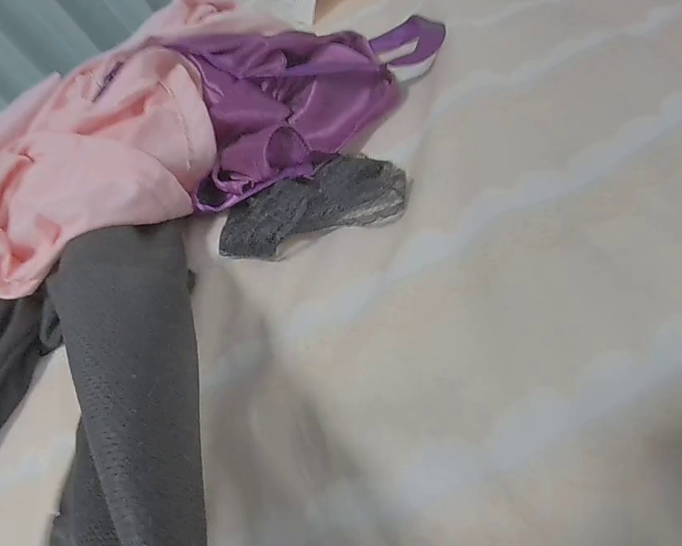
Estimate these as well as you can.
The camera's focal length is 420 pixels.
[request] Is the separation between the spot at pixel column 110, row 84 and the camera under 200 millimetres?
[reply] No.
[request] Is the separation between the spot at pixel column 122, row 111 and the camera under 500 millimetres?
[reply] Yes.
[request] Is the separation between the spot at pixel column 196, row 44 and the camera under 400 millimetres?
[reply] Yes.
